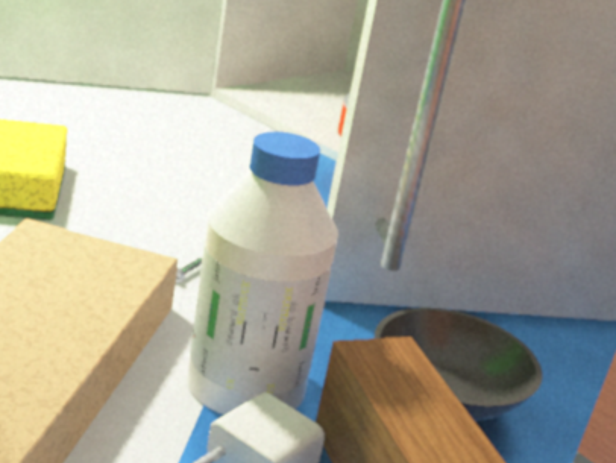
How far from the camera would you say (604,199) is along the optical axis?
54.4 cm

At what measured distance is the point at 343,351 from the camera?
415mm

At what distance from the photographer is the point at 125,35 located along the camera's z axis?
801mm

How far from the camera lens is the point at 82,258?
485 mm

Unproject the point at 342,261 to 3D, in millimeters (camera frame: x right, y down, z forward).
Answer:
(19, 17, 536)

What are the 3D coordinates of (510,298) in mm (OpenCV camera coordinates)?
(121, 40, 566)

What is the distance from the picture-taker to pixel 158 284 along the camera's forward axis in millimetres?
476

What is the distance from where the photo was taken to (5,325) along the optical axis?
419mm

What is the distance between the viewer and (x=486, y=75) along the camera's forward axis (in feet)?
1.630

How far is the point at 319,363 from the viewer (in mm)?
493

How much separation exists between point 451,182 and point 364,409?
0.576ft

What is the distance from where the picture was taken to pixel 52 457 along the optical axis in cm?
37.6

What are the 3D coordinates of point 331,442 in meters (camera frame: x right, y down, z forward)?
(0.011, 0.096, 0.424)

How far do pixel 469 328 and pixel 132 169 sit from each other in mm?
288
